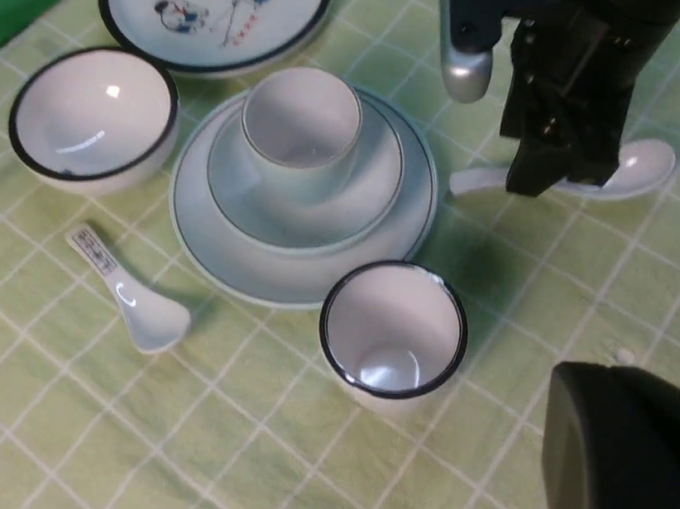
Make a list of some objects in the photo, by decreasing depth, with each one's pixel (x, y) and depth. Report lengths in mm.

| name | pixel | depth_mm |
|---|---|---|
| white bowl | [102, 121] | 535 |
| white ceramic spoon | [645, 166] | 497 |
| white plate | [373, 185] | 496 |
| white plate | [245, 271] | 481 |
| white ceramic spoon | [155, 322] | 472 |
| white cup | [301, 126] | 465 |
| white cup | [393, 333] | 448 |

